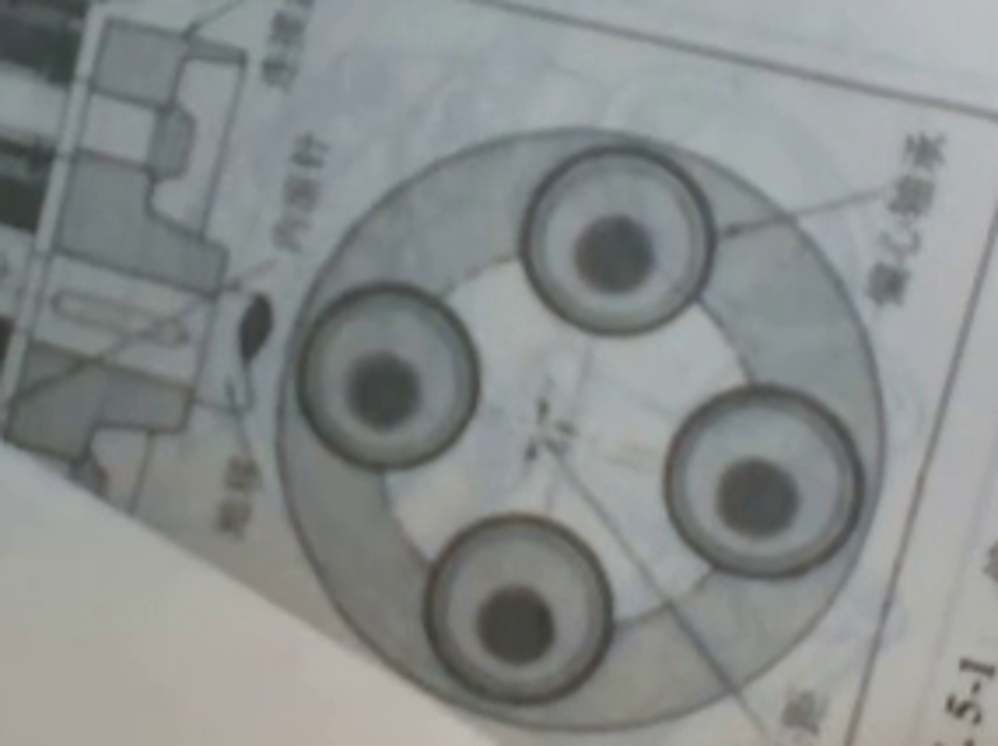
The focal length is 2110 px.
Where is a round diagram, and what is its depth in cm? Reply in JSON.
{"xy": [586, 411], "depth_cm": 11.9}
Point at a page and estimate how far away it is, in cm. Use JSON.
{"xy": [695, 124], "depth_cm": 11.6}
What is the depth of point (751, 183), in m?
0.116
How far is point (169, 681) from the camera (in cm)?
11.8
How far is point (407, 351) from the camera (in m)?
0.122
